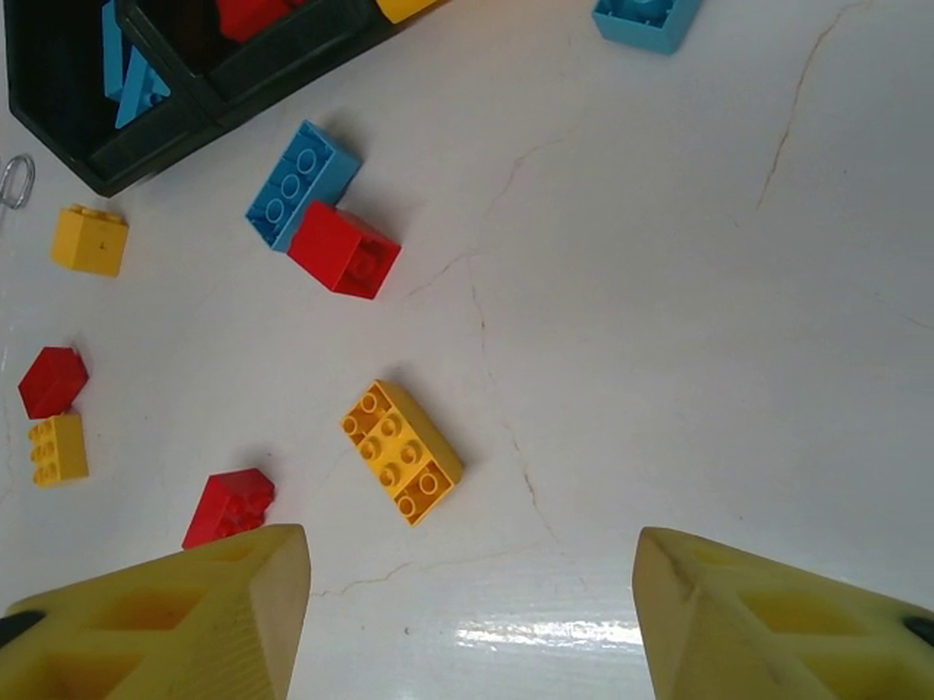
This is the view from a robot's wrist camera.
Is a right pan the correct fix for the yellow cube at <88, 238> being off-centre?
no

Would the yellow cube at <88, 238> get closer to the centre if the camera's view shifted right?
no

If the red block at <53, 381> gets towed away from the middle of the image, which side goes last, left or right?
right

